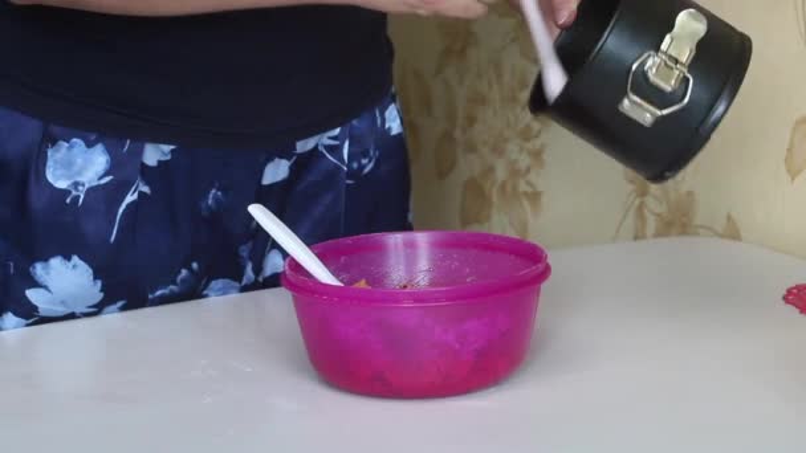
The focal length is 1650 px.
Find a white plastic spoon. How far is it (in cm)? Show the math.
Pixel: (292, 244)
Edge pixels: (251, 204), (342, 285)
Size in the image = √((342 - 251)² + (285 - 204)²) = 122 px
True size ≈ 8.8 cm
Depth = focal length × true size / size in the image = 1650 × 8.8 / 122 = 119.0 cm
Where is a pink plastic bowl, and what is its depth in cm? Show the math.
Pixel: (423, 317)
Edge pixels: (301, 325), (537, 298)
Size in the image = √((537 - 301)² + (325 - 298)²) = 238 px
True size ≈ 16.3 cm
Depth = focal length × true size / size in the image = 1650 × 16.3 / 238 = 113.0 cm
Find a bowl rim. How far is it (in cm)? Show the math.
Pixel: (423, 293)
Edge pixels: (283, 282), (550, 266)
Size in the image = √((550 - 283)² + (282 - 266)²) = 267 px
True size ≈ 18.4 cm
Depth = focal length × true size / size in the image = 1650 × 18.4 / 267 = 113.7 cm
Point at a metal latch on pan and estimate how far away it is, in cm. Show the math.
Pixel: (667, 68)
Edge pixels: (636, 121), (699, 12)
Size in the image = √((699 - 636)² + (121 - 12)²) = 126 px
True size ≈ 9.4 cm
Depth = focal length × true size / size in the image = 1650 × 9.4 / 126 = 123.1 cm
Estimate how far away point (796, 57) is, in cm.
145.9
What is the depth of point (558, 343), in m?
1.246
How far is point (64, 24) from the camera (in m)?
1.320
